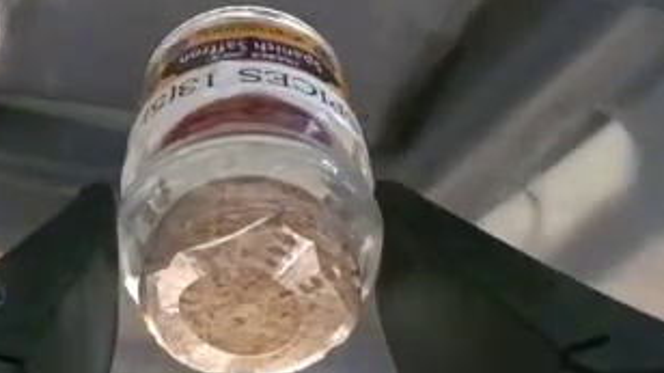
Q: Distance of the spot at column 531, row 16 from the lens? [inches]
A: I'd estimate 7.6 inches.
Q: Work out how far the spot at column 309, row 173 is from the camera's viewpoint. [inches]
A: 3.6 inches, roughly.
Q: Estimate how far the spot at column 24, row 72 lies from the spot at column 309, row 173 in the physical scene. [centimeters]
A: ~14.8 centimeters
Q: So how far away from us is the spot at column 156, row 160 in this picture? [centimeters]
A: The depth is 9.5 centimeters.
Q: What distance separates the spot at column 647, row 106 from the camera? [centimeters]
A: Roughly 21.8 centimeters from the viewpoint.
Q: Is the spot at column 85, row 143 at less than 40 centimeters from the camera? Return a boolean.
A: True
